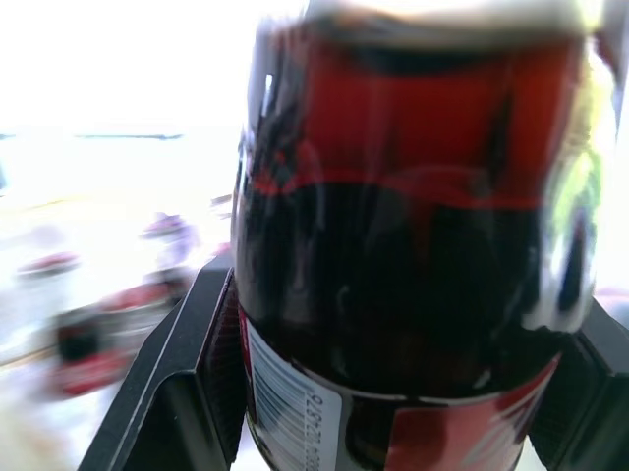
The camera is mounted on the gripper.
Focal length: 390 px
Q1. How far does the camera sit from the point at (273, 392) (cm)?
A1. 5.9 cm from the camera.

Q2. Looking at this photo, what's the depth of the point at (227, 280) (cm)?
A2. 7.2 cm, roughly.

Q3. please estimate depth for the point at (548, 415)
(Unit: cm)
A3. It's about 6.6 cm away.

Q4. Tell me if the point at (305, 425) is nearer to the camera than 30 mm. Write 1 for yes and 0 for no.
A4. 0

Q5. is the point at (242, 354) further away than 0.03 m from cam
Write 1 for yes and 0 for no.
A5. 1

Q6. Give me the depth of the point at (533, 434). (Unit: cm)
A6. About 6.9 cm from the camera.

